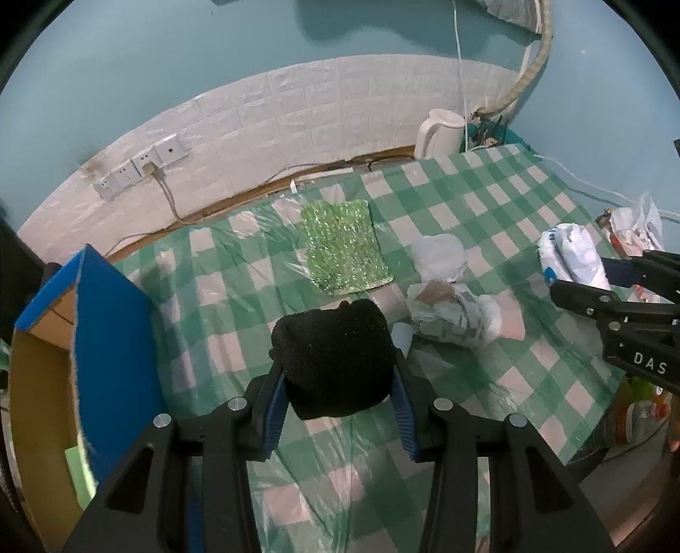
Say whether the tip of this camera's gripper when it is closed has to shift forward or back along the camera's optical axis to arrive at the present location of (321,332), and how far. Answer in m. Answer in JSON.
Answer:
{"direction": "back", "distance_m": 0.026}

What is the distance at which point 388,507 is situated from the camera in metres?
0.148

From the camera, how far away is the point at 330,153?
31.78 inches

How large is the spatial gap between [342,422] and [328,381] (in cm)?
11.7

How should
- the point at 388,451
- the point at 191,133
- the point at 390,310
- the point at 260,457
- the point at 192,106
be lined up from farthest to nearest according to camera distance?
the point at 191,133 → the point at 192,106 → the point at 390,310 → the point at 388,451 → the point at 260,457

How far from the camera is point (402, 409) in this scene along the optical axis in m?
0.082

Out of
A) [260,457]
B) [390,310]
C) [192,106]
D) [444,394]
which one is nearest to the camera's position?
[260,457]

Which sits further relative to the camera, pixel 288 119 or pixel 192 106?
pixel 288 119

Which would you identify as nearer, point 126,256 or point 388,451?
point 388,451

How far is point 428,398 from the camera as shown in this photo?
79 mm

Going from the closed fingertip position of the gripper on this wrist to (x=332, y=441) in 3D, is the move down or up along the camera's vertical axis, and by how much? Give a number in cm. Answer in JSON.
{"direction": "down", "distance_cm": 8.7}

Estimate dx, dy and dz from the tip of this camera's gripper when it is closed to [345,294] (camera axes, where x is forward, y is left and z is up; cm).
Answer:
(11.6, -0.7, 2.7)

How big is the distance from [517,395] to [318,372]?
8.20 inches

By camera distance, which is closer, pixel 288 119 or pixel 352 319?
pixel 352 319

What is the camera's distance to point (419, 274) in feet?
0.856

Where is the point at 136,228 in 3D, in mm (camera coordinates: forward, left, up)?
(713, 725, 210)

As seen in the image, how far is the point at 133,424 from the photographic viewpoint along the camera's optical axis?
0.132 meters

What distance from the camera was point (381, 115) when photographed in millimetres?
727

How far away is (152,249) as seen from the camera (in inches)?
10.65

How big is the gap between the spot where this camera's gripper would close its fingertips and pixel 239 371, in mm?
113

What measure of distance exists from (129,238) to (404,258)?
978 mm

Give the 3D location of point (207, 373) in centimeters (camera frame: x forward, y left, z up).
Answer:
(19.6, 11.2, -7.4)

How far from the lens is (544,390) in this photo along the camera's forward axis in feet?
0.596

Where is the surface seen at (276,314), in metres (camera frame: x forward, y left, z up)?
(0.232, 0.056, -0.026)

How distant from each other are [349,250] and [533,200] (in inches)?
12.22

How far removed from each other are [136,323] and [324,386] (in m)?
0.228

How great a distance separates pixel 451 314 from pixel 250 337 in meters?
0.171
